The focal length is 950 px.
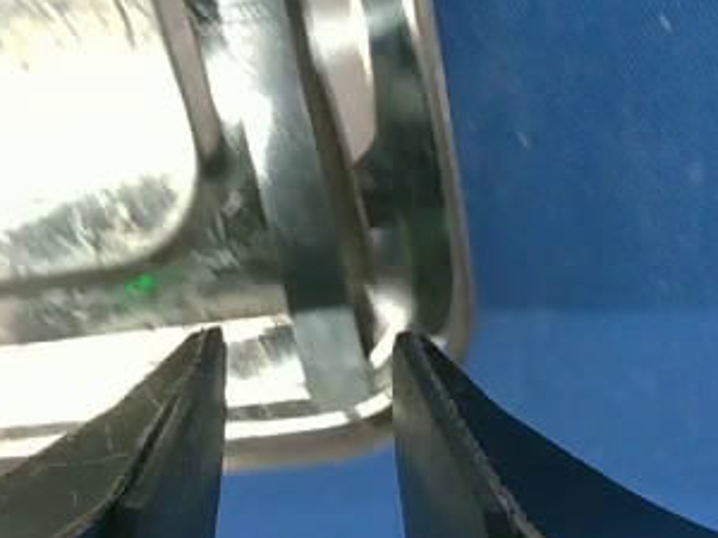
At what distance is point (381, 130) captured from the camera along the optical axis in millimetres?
137

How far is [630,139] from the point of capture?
143mm

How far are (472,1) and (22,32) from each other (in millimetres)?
67

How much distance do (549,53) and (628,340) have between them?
0.053m

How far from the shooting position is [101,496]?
0.082 metres

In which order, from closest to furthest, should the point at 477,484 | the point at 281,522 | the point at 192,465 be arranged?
the point at 477,484, the point at 192,465, the point at 281,522

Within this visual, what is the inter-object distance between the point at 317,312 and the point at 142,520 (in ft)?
0.250

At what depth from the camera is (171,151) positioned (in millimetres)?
144

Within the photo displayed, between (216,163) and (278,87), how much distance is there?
0.054 feet

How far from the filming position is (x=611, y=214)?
5.90 inches

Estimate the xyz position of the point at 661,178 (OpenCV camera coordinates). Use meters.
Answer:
(0.046, -0.014, 0.146)

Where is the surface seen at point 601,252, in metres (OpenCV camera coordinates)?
(0.039, -0.003, 0.154)

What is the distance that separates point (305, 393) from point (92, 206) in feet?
0.158

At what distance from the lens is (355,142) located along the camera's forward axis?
0.138 m

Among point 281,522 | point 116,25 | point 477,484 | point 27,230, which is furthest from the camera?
point 281,522

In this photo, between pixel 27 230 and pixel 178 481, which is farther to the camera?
pixel 27 230

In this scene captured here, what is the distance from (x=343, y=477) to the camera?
0.183 m

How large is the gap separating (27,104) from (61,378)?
53 millimetres

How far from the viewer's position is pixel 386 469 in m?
0.181

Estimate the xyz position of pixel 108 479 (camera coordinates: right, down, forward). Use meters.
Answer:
(-0.023, 0.020, 0.087)

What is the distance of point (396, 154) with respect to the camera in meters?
0.139

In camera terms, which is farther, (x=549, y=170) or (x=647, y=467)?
(x=647, y=467)

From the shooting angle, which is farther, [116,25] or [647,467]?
[647,467]
